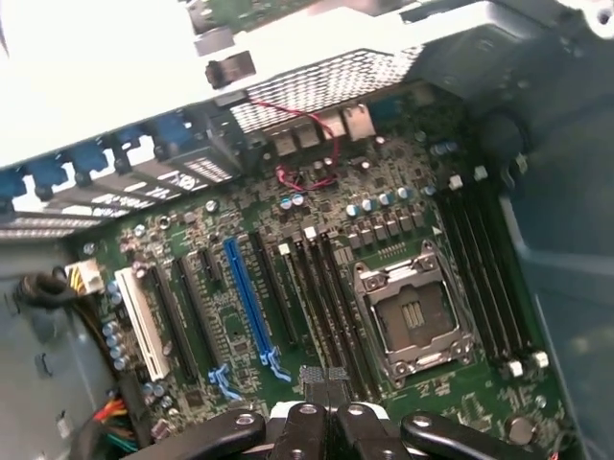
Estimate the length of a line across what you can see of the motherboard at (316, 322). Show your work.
Real span ~ 30.6 cm
Opposite edges: (141, 380), (515, 257)
Span in pixels = sqrt((515 - 141)**2 + (380 - 257)**2) = 394 px
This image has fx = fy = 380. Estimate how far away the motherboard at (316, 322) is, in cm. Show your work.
Depth = focal length * real span / span in pixels = 380 * 30.6 / 394 = 29.5 cm
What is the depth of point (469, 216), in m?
0.29
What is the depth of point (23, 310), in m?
0.23
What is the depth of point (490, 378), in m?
0.30
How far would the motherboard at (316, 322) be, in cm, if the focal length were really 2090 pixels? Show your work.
Depth = focal length * real span / span in pixels = 2090 * 30.6 / 394 = 162.3 cm
